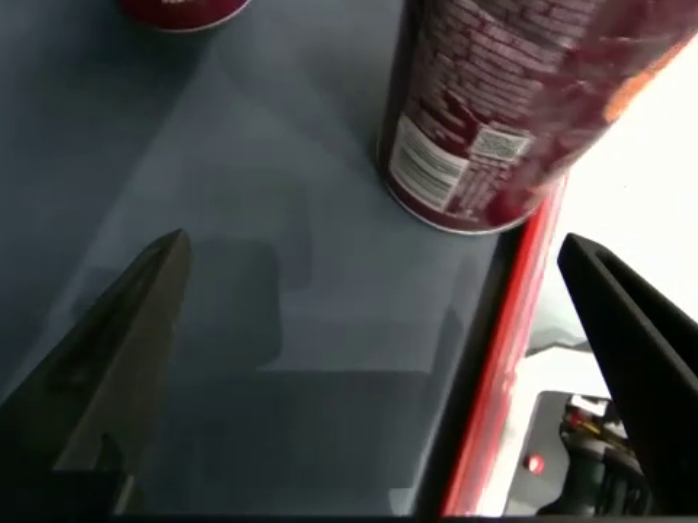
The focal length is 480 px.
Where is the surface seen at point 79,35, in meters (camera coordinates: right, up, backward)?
(-0.117, 0.098, -0.205)

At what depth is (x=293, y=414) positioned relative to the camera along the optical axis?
0.15 meters

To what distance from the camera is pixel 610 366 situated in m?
0.10

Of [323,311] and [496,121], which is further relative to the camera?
[323,311]

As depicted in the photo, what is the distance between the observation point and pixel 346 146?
18.8 cm

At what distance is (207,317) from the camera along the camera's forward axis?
0.535ft

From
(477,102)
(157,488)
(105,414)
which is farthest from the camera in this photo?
(157,488)

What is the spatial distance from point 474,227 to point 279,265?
71 millimetres

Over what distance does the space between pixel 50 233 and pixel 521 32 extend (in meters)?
0.17

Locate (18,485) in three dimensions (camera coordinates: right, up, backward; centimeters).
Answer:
(-4.5, -3.0, -6.3)

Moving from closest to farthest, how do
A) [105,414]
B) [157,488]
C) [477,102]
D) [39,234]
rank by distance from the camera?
[105,414]
[477,102]
[157,488]
[39,234]

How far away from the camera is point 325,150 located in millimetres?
187

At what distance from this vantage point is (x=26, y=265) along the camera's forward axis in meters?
0.17

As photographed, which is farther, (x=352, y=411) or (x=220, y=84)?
(x=220, y=84)

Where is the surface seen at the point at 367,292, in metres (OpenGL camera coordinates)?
(0.006, -0.011, -0.166)

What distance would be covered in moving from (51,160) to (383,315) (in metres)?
0.14

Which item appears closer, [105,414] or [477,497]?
[105,414]

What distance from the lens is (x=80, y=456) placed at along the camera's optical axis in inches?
2.81

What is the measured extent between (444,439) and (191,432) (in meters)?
0.08

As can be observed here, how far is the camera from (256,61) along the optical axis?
7.82 inches

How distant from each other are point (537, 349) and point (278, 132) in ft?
0.42

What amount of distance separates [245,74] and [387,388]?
138 mm

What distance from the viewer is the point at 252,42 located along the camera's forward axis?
0.659 ft
